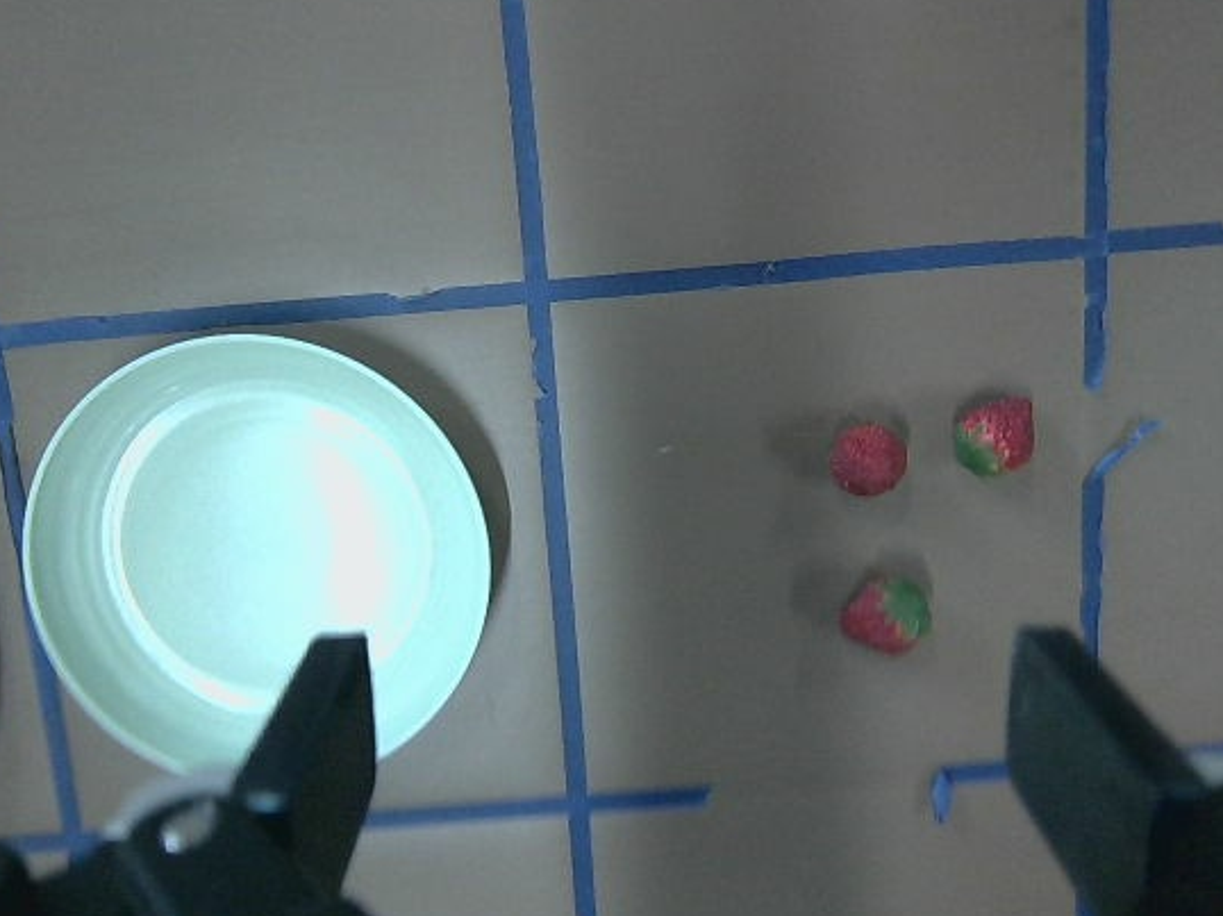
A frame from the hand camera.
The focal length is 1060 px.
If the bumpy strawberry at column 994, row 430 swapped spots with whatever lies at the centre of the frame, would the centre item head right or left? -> right
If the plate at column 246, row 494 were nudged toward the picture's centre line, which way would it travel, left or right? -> right
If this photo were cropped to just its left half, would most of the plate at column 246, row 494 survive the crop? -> yes
